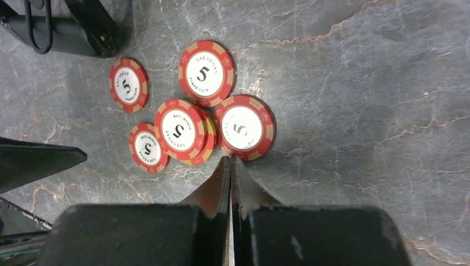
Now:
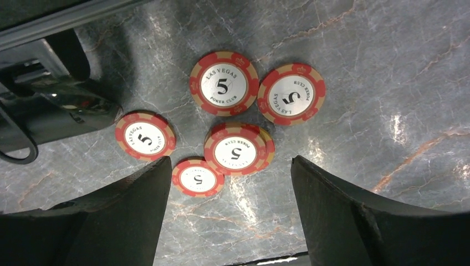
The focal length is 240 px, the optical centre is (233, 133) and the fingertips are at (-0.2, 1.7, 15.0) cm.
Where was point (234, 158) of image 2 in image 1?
[175, 135]
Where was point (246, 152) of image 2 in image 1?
[187, 134]
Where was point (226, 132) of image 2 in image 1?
[177, 103]
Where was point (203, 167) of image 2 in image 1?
[155, 138]
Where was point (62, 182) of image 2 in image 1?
[64, 97]
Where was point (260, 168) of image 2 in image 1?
[194, 162]
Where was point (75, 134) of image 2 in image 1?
[84, 55]
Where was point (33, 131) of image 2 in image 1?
[60, 32]
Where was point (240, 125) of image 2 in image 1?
[192, 103]
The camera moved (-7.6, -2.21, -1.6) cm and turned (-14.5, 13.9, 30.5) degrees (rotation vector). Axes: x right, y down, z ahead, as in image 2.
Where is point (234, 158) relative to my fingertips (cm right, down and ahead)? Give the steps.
Same point in image 1: (175, 135)
Lens distortion: small
With the camera's turn undone = (175, 135) rotated by (14.5, -13.9, -30.5) degrees = (103, 122)
Disparity in x = 103 − 234 = -131 px
Pixels from centre = 103 − 233 = -130 px
Depth = (focal length × move right − pixels from centre × move ahead) / disparity = (240 × (-7.6) − (-130) × (-1.6)) / (-131) = (-1824 − 208) / (-131) = -2032 / (-131) = 15.5 cm
Right of the camera = (x − centre x) × depth / focal length = (234 − 233) × 15.5 / 240 = 0.1 cm
Down from the camera = (y − centre y) × depth / focal length = (158 − 133) × 15.5 / 240 = 1.6 cm
Offset = (right, down, depth) − fingertips = (0.1, 1.6, 15.5) − (-0.2, 1.7, 15.0) = (0.3, -0.1, 0.5) cm
Between the fingers? yes
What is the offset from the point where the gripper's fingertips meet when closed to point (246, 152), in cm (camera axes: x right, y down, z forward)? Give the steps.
Same point in image 1: (187, 134)
Lens distortion: small
With the camera's turn undone = (187, 134) rotated by (14.5, -13.9, -30.5) degrees = (115, 115)
Disparity in x = 115 − 246 = -131 px
Pixels from centre = 115 − 233 = -118 px
Depth = (focal length × move right − pixels from centre × move ahead) / disparity = (240 × (-7.6) − (-118) × (-1.6)) / (-131) = (-1824 − 188.8) / (-131) = -2012.8 / (-131) = 15.4 cm
Right of the camera = (x − centre x) × depth / focal length = (246 − 233) × 15.4 / 240 = 0.8 cm
Down from the camera = (y − centre y) × depth / focal length = (152 − 133) × 15.4 / 240 = 1.2 cm
Offset = (right, down, depth) − fingertips = (0.8, 1.2, 15.4) − (-0.2, 1.7, 15.0) = (1.0, -0.5, 0.4) cm
Between the fingers? maybe
